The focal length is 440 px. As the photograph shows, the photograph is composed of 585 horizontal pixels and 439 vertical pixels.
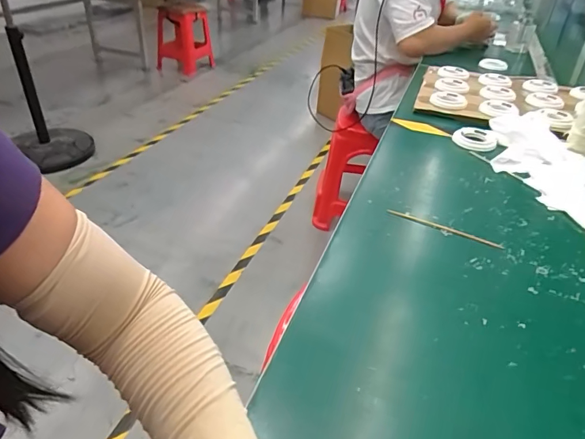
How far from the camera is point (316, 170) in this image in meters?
2.233

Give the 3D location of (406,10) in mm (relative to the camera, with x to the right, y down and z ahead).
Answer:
(341, -624, 1301)

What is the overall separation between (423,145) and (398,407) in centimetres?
55.0

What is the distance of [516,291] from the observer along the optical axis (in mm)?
469

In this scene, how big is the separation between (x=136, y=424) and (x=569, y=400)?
1046 millimetres

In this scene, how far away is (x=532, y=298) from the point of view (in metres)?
0.461

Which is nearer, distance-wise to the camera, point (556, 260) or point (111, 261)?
point (111, 261)

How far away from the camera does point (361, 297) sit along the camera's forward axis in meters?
0.450

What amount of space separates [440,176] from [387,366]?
39.3 cm

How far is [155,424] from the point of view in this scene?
0.287 m

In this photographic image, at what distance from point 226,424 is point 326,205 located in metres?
1.583

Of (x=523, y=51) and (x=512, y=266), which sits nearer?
(x=512, y=266)

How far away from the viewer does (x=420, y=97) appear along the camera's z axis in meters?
0.963

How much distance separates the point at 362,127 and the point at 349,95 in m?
0.131

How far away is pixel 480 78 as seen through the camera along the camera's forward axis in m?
1.096

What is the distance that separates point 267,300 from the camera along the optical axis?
1.490m

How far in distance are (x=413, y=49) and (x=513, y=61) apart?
1.363 feet

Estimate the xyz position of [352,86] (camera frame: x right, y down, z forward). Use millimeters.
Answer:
(225, -501, 1647)

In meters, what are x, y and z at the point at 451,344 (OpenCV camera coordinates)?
(0.147, 0.115, 0.402)

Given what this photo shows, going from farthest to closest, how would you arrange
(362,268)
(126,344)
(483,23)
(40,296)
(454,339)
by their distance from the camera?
(483,23) > (362,268) > (454,339) > (126,344) > (40,296)

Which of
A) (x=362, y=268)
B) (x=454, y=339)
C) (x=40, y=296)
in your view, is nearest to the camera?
(x=40, y=296)

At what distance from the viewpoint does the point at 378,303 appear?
0.443 m

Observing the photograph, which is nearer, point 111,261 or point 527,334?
point 111,261
